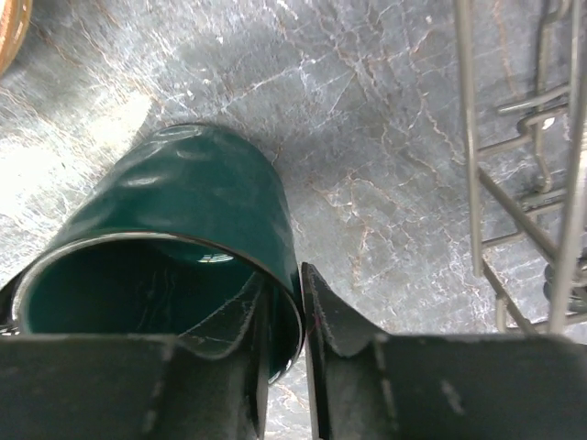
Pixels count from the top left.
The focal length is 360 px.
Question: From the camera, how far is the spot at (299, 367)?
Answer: It's 28.5 centimeters away.

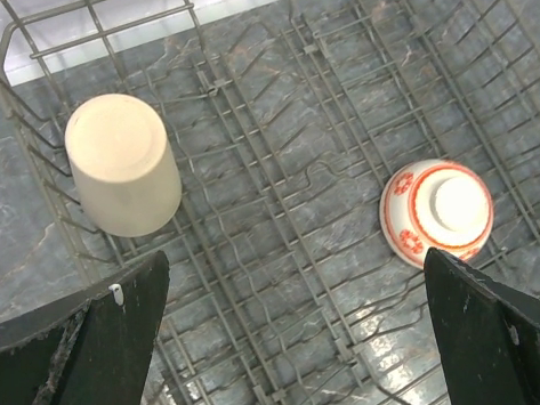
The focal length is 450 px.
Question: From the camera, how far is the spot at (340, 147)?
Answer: It's 46.2 centimeters away.

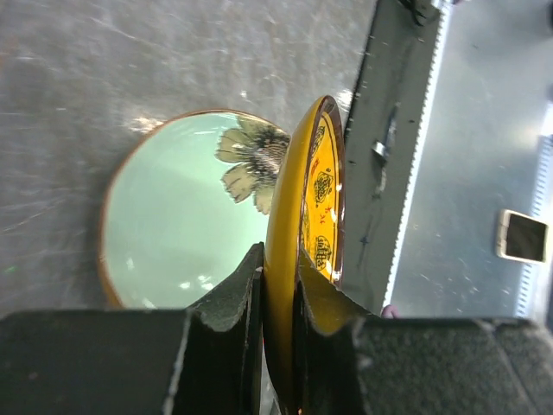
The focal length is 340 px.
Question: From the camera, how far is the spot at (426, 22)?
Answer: It's 45.4 centimeters away.

